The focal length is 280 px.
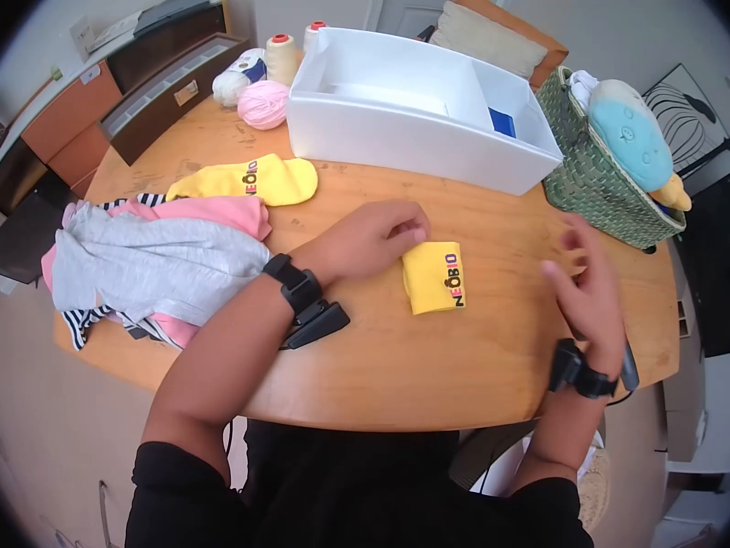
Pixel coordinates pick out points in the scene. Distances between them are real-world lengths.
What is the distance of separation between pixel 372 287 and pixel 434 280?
0.248 ft

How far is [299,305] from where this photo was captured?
0.874 feet

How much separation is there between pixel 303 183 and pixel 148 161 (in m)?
0.29

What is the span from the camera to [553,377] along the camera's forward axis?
0.28 meters

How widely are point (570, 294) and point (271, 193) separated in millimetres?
378

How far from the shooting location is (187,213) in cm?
26.1

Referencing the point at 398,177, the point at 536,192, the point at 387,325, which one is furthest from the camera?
the point at 536,192

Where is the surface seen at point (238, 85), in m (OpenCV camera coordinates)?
(-0.205, -0.299, 0.341)

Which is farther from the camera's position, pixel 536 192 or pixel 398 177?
pixel 536 192

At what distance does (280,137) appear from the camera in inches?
14.88

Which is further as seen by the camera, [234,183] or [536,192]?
[536,192]

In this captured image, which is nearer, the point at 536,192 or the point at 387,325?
the point at 387,325

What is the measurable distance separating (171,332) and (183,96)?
0.39 metres

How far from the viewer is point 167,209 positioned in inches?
10.42

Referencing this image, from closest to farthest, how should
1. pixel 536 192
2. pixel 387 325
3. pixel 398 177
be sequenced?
pixel 387 325 → pixel 398 177 → pixel 536 192

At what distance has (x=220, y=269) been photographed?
256 mm

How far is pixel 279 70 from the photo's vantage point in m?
0.36

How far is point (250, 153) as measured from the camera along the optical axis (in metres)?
0.36

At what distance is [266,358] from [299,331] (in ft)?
0.15

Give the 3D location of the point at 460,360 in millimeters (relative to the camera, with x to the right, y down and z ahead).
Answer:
(121, 110, 329)

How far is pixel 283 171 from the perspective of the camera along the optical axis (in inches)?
13.73

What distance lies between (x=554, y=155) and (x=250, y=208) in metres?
0.41

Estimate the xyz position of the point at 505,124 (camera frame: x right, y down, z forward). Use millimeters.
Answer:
(227, -245, 371)
